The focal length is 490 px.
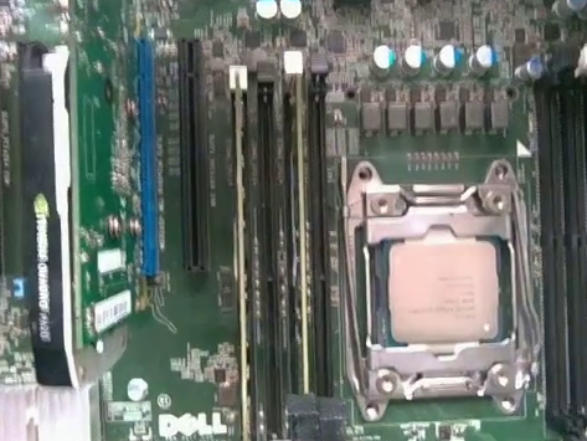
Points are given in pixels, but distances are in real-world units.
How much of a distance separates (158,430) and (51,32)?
0.536 ft

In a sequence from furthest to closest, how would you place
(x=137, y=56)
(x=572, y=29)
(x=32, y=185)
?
(x=572, y=29)
(x=137, y=56)
(x=32, y=185)

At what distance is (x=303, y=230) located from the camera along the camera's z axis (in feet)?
0.637

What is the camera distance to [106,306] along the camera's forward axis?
0.140 metres

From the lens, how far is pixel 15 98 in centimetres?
19.2

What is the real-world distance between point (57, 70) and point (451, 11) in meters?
0.155

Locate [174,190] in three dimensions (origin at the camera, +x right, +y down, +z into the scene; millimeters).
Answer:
(-47, -12, 195)

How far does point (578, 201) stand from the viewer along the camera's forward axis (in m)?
0.201

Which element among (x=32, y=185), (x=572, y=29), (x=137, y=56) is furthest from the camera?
(x=572, y=29)

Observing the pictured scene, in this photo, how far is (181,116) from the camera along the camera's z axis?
188 millimetres

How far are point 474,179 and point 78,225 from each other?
151 mm

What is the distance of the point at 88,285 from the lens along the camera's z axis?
0.128 meters

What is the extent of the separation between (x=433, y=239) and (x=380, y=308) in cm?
3.4

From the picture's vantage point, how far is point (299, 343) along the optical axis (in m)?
0.193

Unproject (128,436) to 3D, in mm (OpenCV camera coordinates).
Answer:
(-65, 86, 191)

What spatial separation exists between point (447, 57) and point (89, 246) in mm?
150

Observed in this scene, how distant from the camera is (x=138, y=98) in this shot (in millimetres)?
184

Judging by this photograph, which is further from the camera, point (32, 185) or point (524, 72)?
point (524, 72)

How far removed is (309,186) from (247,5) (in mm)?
77

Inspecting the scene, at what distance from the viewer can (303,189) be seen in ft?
0.639

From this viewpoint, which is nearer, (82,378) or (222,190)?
(82,378)

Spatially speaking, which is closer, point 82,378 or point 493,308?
point 82,378

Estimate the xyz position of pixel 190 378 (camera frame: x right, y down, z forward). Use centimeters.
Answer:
(-4.1, 6.3, 19.3)
